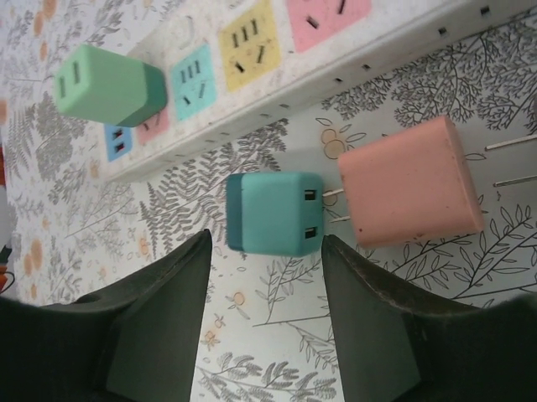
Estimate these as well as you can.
Q: What is the camera-relative position of the white power strip, in cm, with the axes x forward, y left, z up?
A: 13.7, -3.4, 5.4
